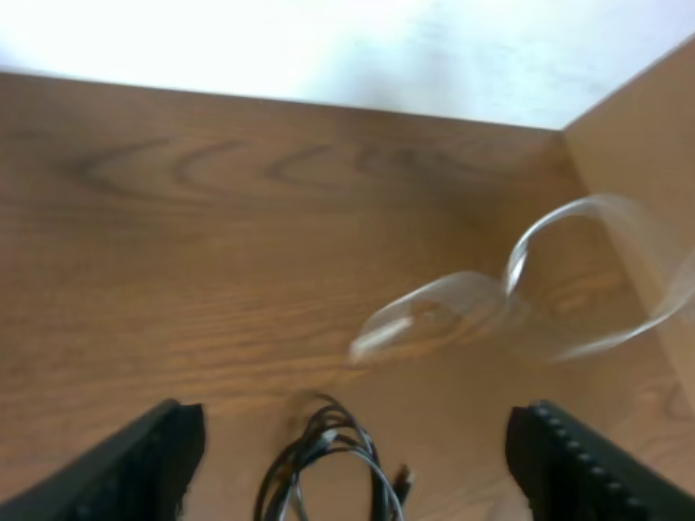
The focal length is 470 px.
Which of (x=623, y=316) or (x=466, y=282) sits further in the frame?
(x=623, y=316)

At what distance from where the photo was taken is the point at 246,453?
0.412m

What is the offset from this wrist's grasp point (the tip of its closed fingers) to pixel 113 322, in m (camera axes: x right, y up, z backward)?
(-0.198, -0.018, -0.303)

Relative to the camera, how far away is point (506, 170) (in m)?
0.804

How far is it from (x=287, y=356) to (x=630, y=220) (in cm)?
74.9

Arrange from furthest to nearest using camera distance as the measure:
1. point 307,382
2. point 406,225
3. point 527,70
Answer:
point 527,70
point 406,225
point 307,382

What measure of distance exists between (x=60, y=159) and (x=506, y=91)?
2.095 feet

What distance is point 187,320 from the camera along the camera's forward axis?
0.430 meters

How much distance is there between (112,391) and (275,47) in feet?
1.240

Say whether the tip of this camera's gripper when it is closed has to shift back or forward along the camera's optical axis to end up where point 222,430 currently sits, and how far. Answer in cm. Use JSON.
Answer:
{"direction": "forward", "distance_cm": 31.3}

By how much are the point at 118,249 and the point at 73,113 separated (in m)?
0.144

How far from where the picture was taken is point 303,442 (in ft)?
1.440

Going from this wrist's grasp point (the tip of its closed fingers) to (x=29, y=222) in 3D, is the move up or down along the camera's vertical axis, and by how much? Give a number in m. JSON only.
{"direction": "up", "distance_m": 0.066}

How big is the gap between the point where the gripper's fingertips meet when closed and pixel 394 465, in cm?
42.6

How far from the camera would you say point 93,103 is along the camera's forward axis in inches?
18.25

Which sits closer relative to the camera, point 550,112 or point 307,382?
point 307,382

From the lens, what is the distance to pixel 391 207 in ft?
2.042

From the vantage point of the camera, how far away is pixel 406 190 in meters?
0.652

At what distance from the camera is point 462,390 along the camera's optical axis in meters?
0.565

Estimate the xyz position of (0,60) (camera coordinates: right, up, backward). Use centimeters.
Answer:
(-30.7, 17.8, -42.0)

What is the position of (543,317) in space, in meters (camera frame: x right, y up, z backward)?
(0.296, -0.086, -0.701)

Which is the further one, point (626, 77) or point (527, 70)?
point (626, 77)

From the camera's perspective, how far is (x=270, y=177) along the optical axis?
54.0 cm

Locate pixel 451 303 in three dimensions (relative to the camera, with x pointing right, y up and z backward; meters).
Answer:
(0.135, -0.056, -0.610)

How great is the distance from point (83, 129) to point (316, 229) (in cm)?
25.1

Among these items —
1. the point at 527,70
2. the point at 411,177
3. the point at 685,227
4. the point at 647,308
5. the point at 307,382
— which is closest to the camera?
the point at 307,382

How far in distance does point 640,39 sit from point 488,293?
19.09 inches
